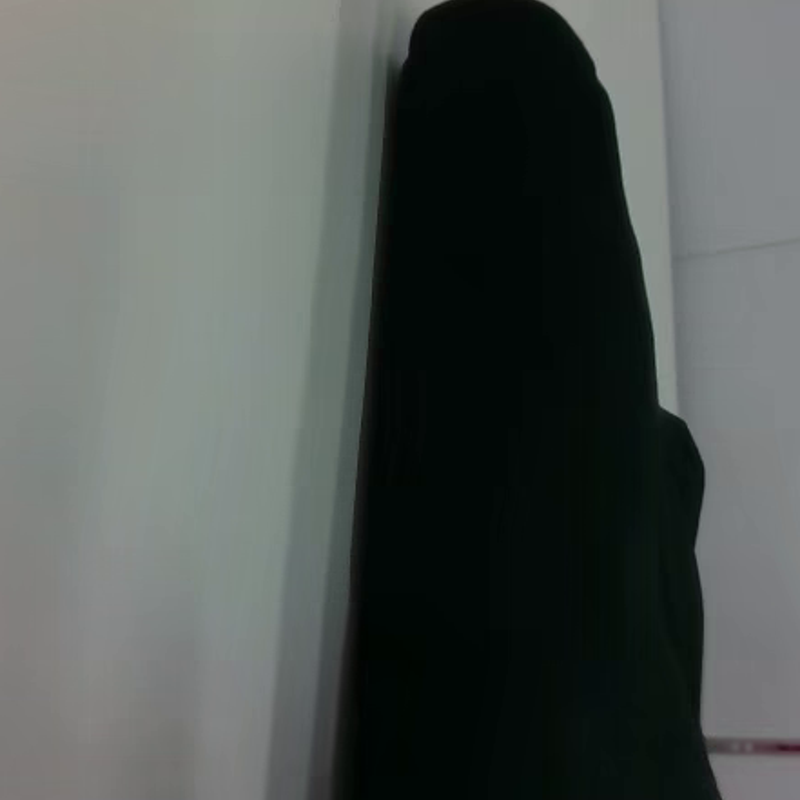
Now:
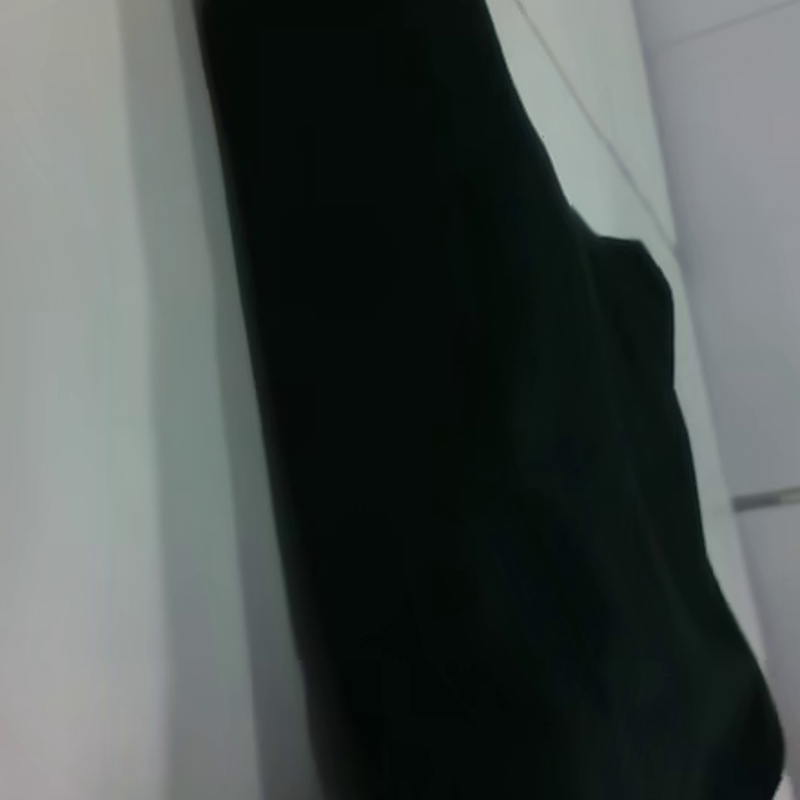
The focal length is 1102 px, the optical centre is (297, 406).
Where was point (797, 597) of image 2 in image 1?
out of view
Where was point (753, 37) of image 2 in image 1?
[779, 263]
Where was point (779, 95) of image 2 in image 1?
[799, 324]
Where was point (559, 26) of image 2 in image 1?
hidden
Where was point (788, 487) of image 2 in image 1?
[766, 736]
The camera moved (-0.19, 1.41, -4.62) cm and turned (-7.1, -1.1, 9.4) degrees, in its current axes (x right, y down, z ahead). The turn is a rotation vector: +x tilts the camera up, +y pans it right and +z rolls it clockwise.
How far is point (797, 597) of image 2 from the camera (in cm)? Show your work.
In image 1: out of view, so can't triangulate
Depth by eye ≈ 79.6 cm
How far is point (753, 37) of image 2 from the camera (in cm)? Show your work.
In image 1: (779, 263)
Lens distortion: small
Corrected for the turn = (779, 263) rotated by (7.1, 1.1, -9.4) degrees = (776, 37)
Disparity in x = 776 − 753 = 23 px
Pixels from centre = 776 − 297 = 479 px
Depth = (focal length × move right − pixels from centre × move ahead) / disparity = (1102 × (-0.19) − 479 × (-4.62)) / 23 = (-209.38 − (-2212.98)) / 23 = 2003.6 / 23 = 87.1 cm
